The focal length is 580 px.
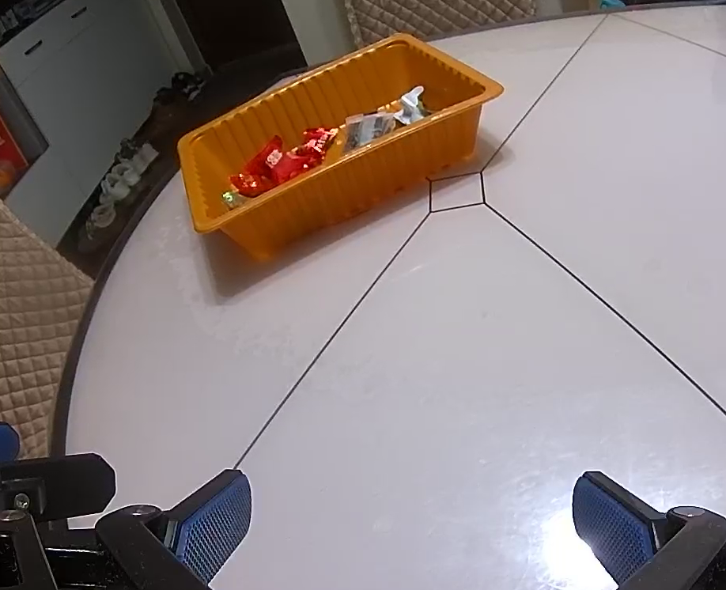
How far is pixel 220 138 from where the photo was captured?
0.60 m

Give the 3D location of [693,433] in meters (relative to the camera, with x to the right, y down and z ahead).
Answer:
(0.178, 0.073, 0.277)

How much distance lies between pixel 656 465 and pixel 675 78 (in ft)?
1.42

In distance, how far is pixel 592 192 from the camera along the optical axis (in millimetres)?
434

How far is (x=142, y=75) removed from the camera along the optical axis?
2.81 metres

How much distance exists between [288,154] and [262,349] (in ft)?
0.73

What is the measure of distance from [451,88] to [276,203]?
7.95 inches

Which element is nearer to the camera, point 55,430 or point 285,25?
point 55,430

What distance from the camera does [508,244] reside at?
0.42 m

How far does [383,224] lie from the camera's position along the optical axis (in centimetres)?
48.6

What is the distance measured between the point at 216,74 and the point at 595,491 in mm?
3441

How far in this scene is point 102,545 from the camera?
7.9 centimetres

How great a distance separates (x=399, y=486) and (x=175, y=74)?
328.3cm

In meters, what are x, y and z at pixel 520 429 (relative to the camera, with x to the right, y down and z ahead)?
(0.088, 0.075, 0.317)

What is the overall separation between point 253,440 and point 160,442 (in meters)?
0.08

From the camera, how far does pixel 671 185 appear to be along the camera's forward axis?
41.3cm

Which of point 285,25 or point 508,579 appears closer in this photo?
point 508,579

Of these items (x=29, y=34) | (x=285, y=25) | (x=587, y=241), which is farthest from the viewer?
(x=285, y=25)

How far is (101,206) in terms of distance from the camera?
2338mm

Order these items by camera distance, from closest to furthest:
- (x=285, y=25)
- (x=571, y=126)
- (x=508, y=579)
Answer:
(x=508, y=579), (x=571, y=126), (x=285, y=25)

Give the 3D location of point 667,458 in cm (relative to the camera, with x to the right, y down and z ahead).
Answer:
(16.0, 8.5, 27.3)

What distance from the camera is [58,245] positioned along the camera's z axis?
2230 mm

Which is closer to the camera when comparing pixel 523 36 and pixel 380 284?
pixel 380 284
